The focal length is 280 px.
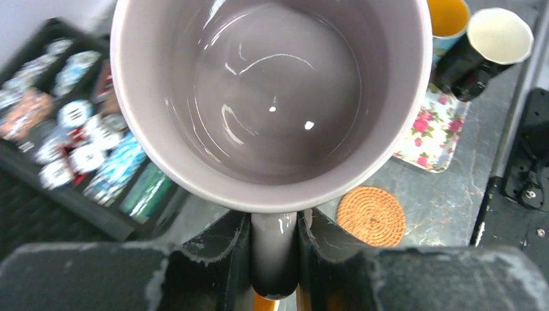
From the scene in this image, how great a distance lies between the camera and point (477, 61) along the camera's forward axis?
14.34 inches

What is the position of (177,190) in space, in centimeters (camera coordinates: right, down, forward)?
(-13.4, 4.5, 36.7)

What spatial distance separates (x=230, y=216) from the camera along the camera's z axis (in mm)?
97

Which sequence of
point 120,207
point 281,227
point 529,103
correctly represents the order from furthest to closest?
point 529,103 → point 120,207 → point 281,227

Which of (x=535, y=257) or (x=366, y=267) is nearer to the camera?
(x=366, y=267)

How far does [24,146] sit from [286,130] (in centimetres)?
41.8

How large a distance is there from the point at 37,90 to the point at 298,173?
1.479 feet

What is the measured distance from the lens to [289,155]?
0.460 feet

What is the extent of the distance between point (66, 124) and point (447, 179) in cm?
56.0

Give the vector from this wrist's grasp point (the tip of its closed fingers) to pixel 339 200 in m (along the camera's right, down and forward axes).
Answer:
(0.092, 0.047, 0.268)

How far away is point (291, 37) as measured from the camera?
0.444ft

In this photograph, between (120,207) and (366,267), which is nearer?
(366,267)

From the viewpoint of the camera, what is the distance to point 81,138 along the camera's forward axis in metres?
0.378

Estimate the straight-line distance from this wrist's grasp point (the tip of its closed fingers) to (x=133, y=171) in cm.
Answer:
28.7

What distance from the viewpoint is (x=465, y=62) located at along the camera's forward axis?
37.9 centimetres

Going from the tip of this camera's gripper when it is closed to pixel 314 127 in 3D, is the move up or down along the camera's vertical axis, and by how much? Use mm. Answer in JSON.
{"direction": "up", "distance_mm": 33}

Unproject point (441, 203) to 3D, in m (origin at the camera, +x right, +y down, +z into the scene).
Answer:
(0.244, 0.070, 0.418)

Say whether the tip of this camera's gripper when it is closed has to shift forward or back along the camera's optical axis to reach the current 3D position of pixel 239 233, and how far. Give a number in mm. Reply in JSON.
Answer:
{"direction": "back", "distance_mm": 63}

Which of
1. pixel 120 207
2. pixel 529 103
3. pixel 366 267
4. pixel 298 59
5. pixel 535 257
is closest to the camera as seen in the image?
pixel 366 267

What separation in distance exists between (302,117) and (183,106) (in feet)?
0.186

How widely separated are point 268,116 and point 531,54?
59.1 centimetres

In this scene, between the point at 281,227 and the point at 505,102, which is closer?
the point at 281,227

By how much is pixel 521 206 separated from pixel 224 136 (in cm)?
48.9

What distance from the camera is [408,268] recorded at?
33mm

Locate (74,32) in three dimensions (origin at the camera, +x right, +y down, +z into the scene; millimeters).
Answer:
(-315, -192, 427)

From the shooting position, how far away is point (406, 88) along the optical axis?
0.287ft

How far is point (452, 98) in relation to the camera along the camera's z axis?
46.0 cm
